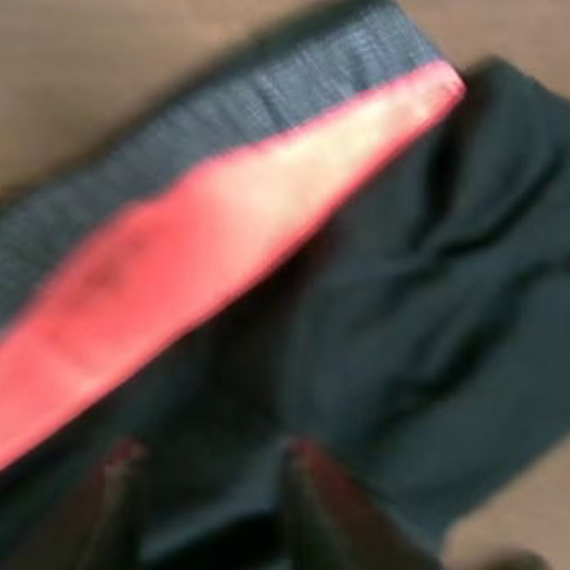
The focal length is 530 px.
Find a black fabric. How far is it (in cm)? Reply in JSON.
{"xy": [496, 304], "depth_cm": 24.5}
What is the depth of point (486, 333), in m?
0.238
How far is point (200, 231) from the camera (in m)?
0.217
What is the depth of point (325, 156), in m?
0.242
